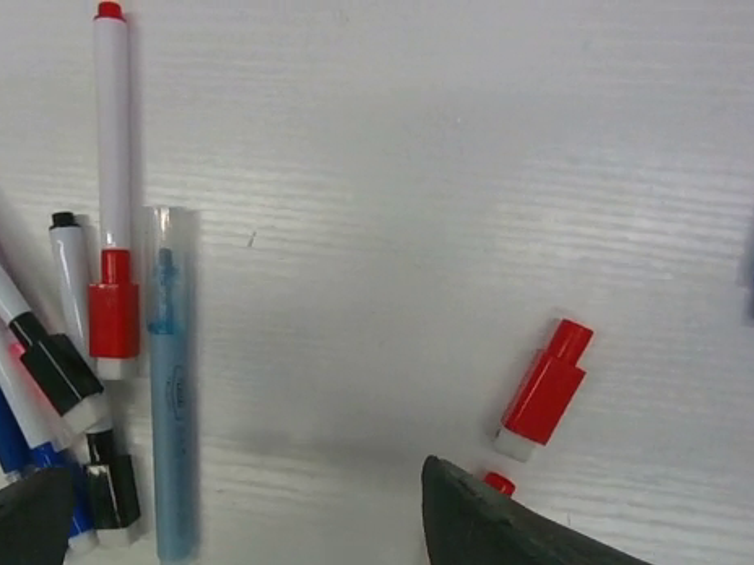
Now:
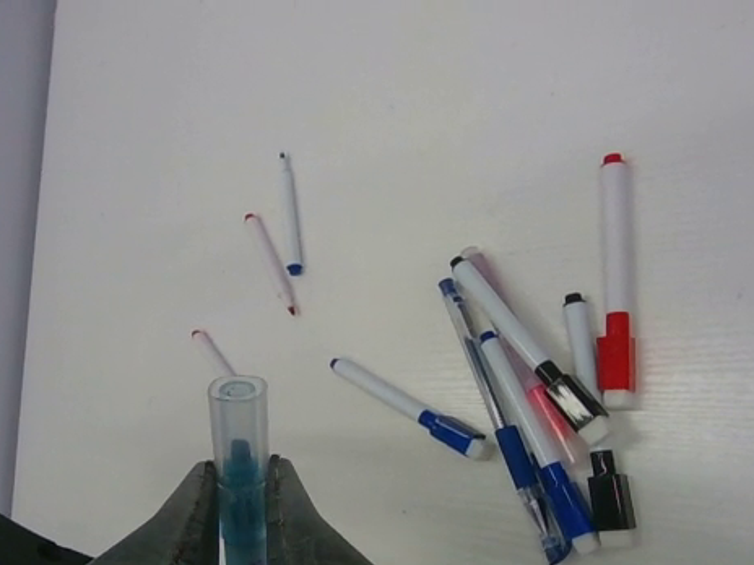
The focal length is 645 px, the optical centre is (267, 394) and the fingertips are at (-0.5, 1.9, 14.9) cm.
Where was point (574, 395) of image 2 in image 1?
[59, 368]
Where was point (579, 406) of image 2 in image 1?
[64, 384]
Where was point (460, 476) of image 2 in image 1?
out of view
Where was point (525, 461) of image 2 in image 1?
[13, 437]
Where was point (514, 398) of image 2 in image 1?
out of view
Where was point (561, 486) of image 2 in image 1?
[54, 473]
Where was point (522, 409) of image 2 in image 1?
[4, 368]
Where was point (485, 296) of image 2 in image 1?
out of view
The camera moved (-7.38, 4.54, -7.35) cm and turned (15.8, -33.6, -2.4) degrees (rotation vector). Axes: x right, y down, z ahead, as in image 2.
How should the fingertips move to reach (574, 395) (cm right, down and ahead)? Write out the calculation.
Same point in image 1: (59, 368)
Lens distortion: small
With the camera's turn undone = (59, 368) rotated by (-15.8, 33.6, 2.4) degrees = (448, 553)
Parallax in y = 553 − 395 = 158 px
Pixels from centre = 553 − 394 = 159 px
Depth = (focal length × move down − pixels from centre × move ahead) ÷ parallax = (645 × 4.54 − 159 × (-7.35)) ÷ 158 = (2928.3 − (-1168.65)) ÷ 158 = 4096.95 ÷ 158 = 25.9 cm
Right of the camera = (x − centre x) × depth ÷ focal length = (574 − 267) × 25.9 ÷ 645 = 12.3 cm
Down from the camera = (y − centre y) × depth ÷ focal length = (395 − 394) × 25.9 ÷ 645 = 0.0 cm
From the fingertips = (right, down, depth) − fingertips = (12.3, 0.0, 25.9) − (-0.5, 1.9, 14.9) = (12.8, -1.9, 11.0) cm
Between the fingers? no
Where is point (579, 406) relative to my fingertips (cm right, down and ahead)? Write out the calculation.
Same point in image 1: (64, 384)
Lens distortion: small
With the camera's turn undone = (64, 384) rotated by (-15.8, 33.6, 2.4) degrees = (452, 570)
Parallax in y = 570 − 406 = 164 px
Pixels from centre = 570 − 394 = 176 px
Depth = (focal length × move down − pixels from centre × move ahead) ÷ parallax = (645 × 4.54 − 176 × (-7.35)) ÷ 164 = (2928.3 − (-1293.6)) ÷ 164 = 4221.9 ÷ 164 = 25.7 cm
Right of the camera = (x − centre x) × depth ÷ focal length = (579 − 267) × 25.7 ÷ 645 = 12.4 cm
Down from the camera = (y − centre y) × depth ÷ focal length = (406 − 394) × 25.7 ÷ 645 = 0.5 cm
From the fingertips = (right, down, depth) − fingertips = (12.4, 0.5, 25.7) − (-0.5, 1.9, 14.9) = (12.9, -1.4, 10.8) cm
Between the fingers? no
